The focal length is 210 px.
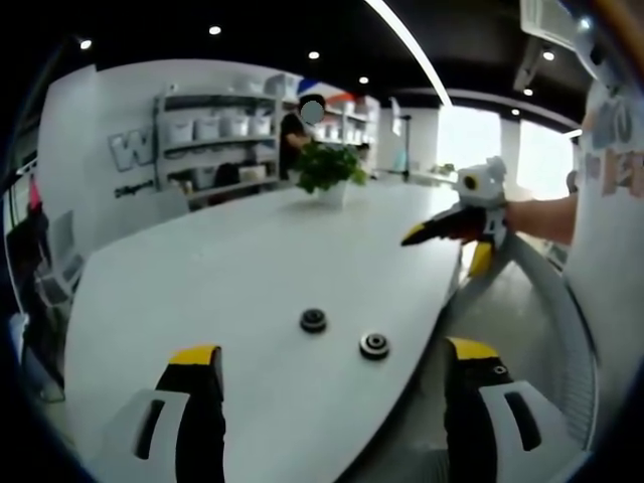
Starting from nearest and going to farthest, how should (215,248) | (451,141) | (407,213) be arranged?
(215,248), (407,213), (451,141)

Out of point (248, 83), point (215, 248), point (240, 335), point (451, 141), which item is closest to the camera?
point (240, 335)

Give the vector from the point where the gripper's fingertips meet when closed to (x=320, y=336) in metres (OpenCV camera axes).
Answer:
(-0.017, 0.077, 0.190)

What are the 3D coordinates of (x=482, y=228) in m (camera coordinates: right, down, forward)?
(0.246, -0.030, 0.280)

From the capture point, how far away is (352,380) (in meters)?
0.234

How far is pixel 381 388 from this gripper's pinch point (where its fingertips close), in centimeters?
17.0

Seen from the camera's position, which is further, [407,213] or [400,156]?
[400,156]

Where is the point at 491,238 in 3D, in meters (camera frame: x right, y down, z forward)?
(0.211, -0.011, 0.221)

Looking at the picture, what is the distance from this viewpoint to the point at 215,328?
306 mm

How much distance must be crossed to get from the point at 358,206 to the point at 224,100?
2148mm

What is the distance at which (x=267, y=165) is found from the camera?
285.3cm

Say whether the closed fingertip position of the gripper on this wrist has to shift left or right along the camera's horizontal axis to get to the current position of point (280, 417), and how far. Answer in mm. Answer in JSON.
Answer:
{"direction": "left", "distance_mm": 60}

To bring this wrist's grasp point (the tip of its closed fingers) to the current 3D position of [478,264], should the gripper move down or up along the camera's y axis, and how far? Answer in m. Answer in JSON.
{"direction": "up", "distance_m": 0.038}

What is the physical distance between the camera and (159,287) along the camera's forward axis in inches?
15.39

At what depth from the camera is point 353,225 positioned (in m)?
0.757

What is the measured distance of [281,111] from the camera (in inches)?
89.37

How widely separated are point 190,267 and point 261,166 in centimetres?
246.3

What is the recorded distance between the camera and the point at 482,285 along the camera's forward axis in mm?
282

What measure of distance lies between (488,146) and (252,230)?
5375mm

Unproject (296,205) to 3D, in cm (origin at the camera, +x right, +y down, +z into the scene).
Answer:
(-16.2, -20.4, 102.9)

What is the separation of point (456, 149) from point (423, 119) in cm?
112.6

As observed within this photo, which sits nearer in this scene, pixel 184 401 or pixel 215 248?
pixel 184 401

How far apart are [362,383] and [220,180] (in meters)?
2.423

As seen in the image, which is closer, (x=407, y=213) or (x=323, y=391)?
(x=323, y=391)

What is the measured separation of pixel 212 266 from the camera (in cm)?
49.3

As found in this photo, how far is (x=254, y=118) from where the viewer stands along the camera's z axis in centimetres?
202.9

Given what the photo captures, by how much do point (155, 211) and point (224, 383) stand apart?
1238 mm
